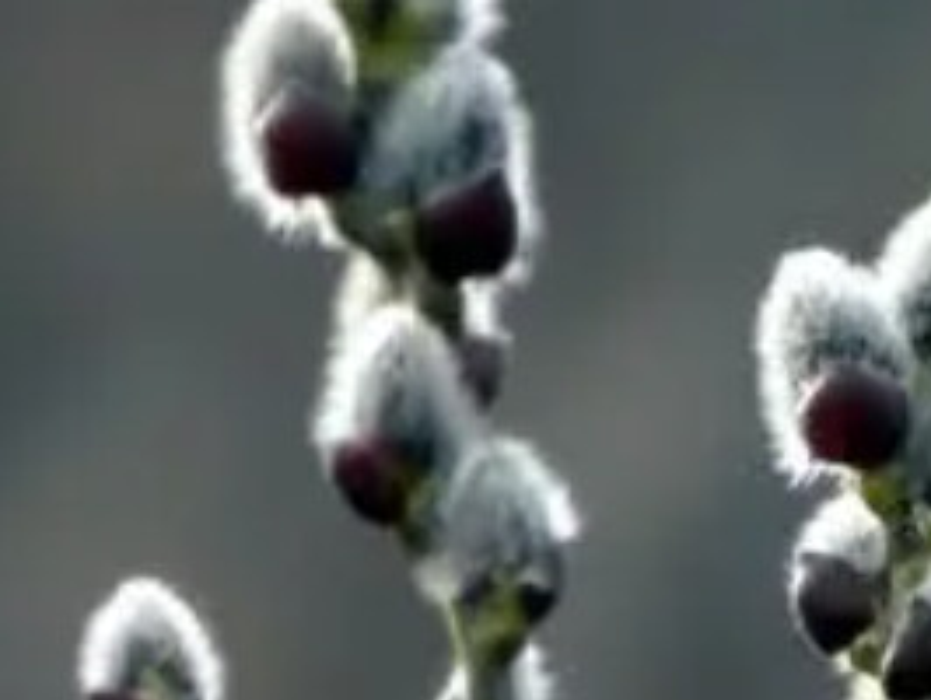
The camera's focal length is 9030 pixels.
Q1. How far is the furry bud at pixel (820, 344) from where the picture was taken?
A1. Roughly 25.9 inches.

Q2. Compute the depth of pixel (397, 334) in camera coordinates.
A2. Roughly 26.4 inches.

Q3. How long would a straight line from the furry bud at pixel (820, 344) to pixel (470, 225) be?
A3. Roughly 1.1 inches.

Q4. i need the depth for pixel (901, 666)
A4. Roughly 26.0 inches.

Q5. Given 10 inches, is pixel (470, 225) nearer the camera than that? (yes/no)
A5. No.

Q6. Find the depth of pixel (477, 257).
A6. Roughly 26.3 inches.

